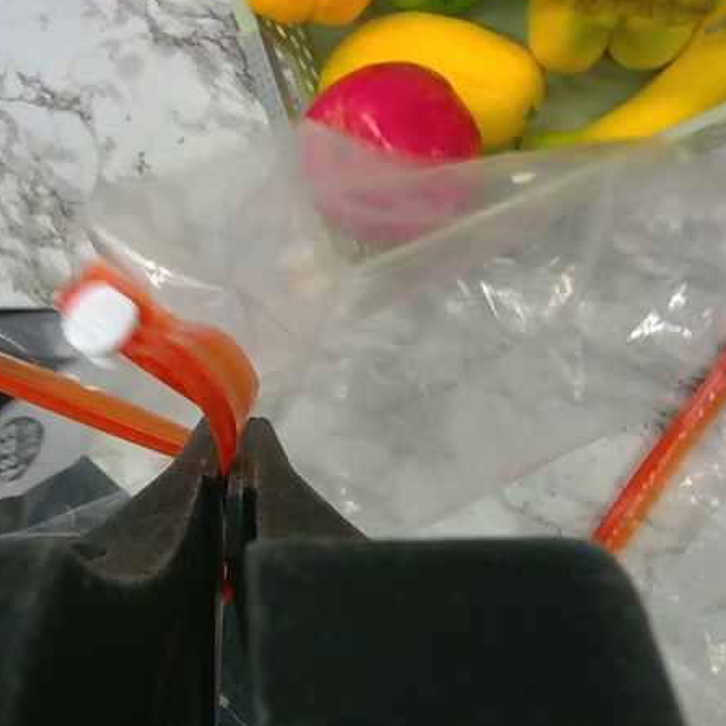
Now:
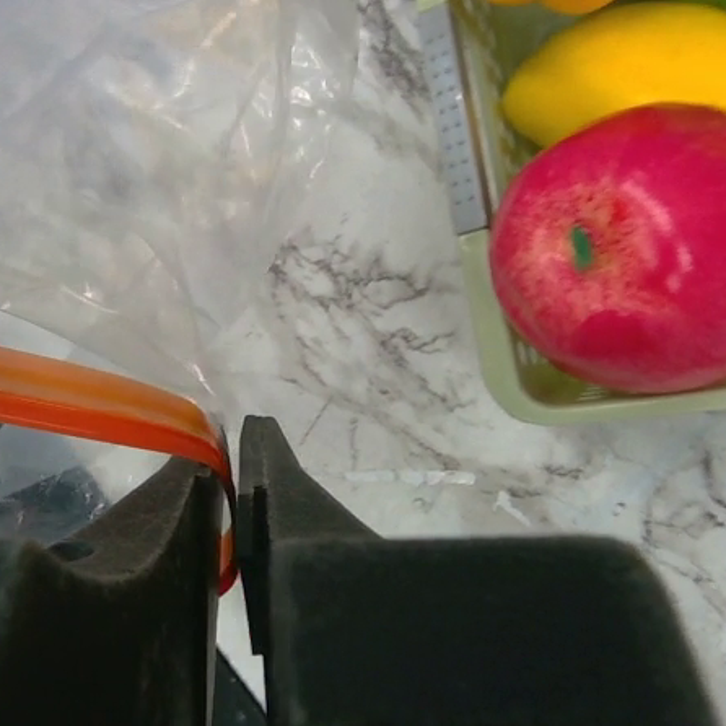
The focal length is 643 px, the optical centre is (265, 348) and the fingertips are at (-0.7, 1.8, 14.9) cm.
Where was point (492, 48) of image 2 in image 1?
[307, 58]
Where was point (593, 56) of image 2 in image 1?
[358, 50]
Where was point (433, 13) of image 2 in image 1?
[253, 37]
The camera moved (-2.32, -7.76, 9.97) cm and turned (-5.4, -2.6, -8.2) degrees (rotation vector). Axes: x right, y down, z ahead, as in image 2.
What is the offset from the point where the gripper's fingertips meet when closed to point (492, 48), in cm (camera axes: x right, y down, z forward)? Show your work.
Match in image 1: (307, 58)
Lens distortion: small
Corrected for the turn = (307, 58) rotated by (5.4, 2.6, 8.2) degrees = (387, -8)
Parallax in x = 387 - 492 = -105 px
Pixels from centre = 387 - 265 = 122 px
Depth = (focal length * move right - pixels from centre * move ahead) / parallax = (643 * (-2.32) - 122 * 9.97) / (-105) = (-1491.76 - 1216.34) / (-105) = -2708.1 / (-105) = 25.8 cm
Right of the camera ~ 9.2 cm
Down from the camera ~ -12.2 cm
Offset = (right, down, depth) - fingertips = (9.2, -12.2, 25.8) - (-0.7, 1.8, 14.9) = (9.9, -14.0, 10.9) cm
Is that point where the fingertips would close? no
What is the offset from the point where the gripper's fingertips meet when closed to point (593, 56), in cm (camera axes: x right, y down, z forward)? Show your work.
Match in image 1: (358, 50)
Lens distortion: small
Corrected for the turn = (358, 50) rotated by (5.4, 2.6, 8.2) degrees = (442, -10)
Parallax in x = 442 - 593 = -151 px
Pixels from centre = 442 - 265 = 177 px
Depth = (focal length * move right - pixels from centre * move ahead) / parallax = (643 * (-2.32) - 177 * 9.97) / (-151) = (-1491.76 - 1764.69) / (-151) = -3256.45 / (-151) = 21.6 cm
Right of the camera ~ 11.2 cm
Down from the camera ~ -9.9 cm
Offset = (right, down, depth) - fingertips = (11.2, -9.9, 21.6) - (-0.7, 1.8, 14.9) = (11.9, -11.7, 6.7) cm
Is that point where the fingertips would close? no
